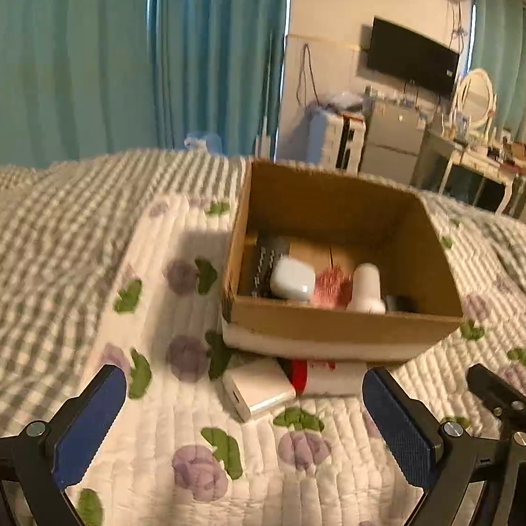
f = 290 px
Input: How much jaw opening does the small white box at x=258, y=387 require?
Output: 5.6 cm.
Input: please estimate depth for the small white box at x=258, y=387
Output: 24.6 cm.
